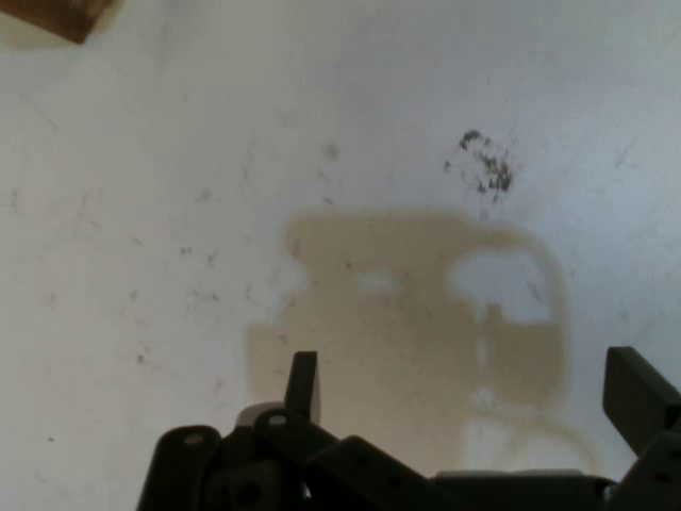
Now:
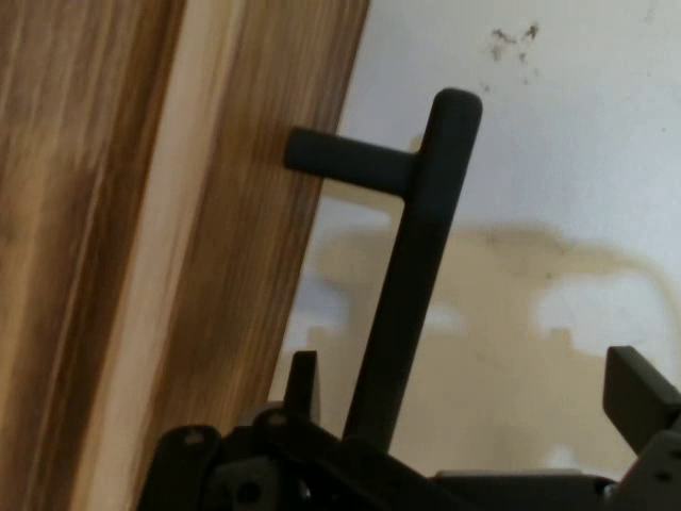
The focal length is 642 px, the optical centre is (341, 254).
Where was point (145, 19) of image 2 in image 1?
out of view
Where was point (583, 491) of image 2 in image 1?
on the gripper
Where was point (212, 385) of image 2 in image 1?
out of view
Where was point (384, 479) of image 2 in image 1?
on the gripper
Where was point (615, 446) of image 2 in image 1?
out of view
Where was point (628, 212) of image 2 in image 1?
out of view
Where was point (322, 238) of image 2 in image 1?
out of view
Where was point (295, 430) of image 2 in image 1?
on the gripper
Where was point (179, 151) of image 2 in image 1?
out of view
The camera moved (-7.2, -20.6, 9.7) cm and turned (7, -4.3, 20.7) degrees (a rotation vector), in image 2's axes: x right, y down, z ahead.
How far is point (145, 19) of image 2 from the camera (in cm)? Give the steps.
Match in image 1: out of view, so can't triangulate
Estimated depth ≈ 14.0 cm
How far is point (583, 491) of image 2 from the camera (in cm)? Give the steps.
Match in image 1: it moves with the camera, so can't triangulate
Estimated depth ≈ 10.6 cm
